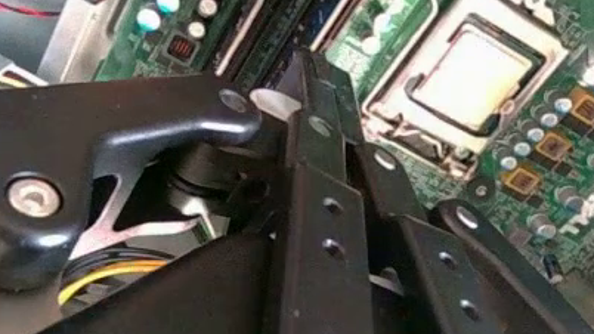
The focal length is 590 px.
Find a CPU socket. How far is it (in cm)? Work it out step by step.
Location: (475, 64)
Endpoints: (399, 145), (524, 11)
Span in pixels = √((524 − 399)² + (145 − 11)²) = 183 px
Actual span ≈ 6.6 cm
Distance = focal length × actual span / span in pixels = 590 × 6.6 / 183 = 21.3 cm
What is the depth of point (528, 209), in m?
0.245
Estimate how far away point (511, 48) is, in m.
0.206
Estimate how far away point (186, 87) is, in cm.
11.3
